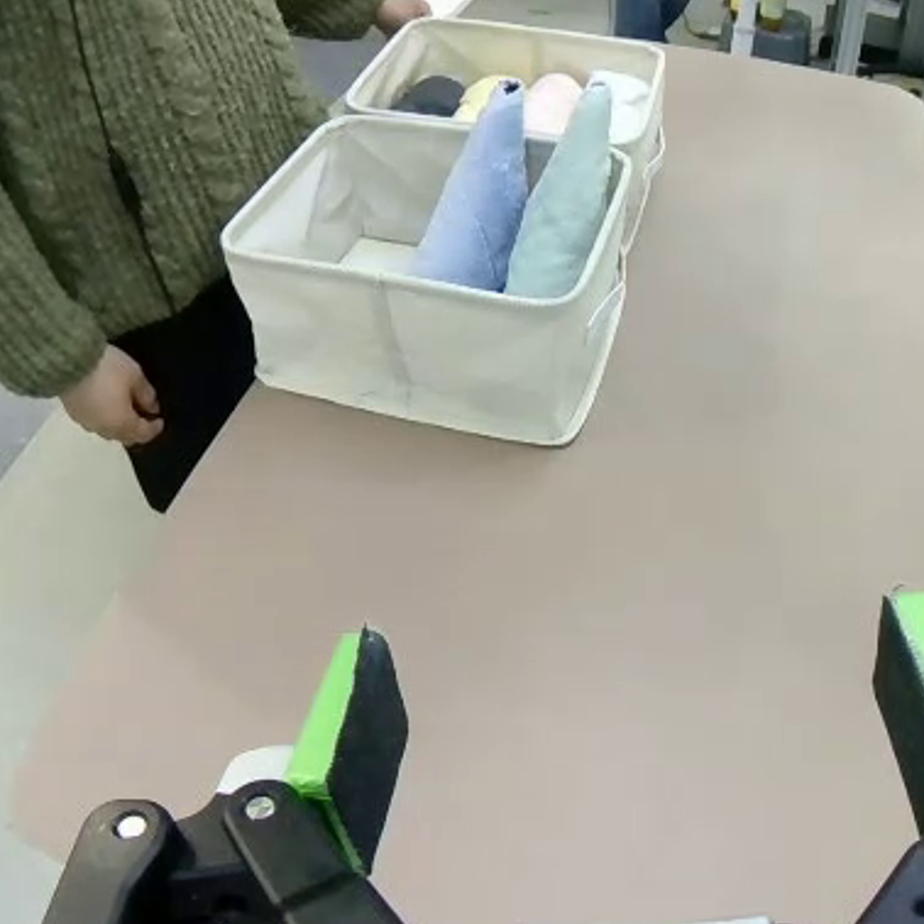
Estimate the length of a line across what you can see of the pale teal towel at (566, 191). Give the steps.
Real size: about 5.8 cm
Edges: (538, 180), (608, 208)
Apparent size = sqrt((608 - 538)^2 + (208 - 180)^2) = 75 px
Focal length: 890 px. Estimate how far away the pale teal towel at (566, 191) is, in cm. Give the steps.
Depth = focal length * real size / apparent size = 890 * 5.8 / 75 = 68.8 cm
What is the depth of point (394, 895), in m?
0.440
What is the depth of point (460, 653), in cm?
55.2
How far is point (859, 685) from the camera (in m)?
0.532
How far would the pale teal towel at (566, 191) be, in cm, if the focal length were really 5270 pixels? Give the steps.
Depth = focal length * real size / apparent size = 5270 * 5.8 / 75 = 407.5 cm
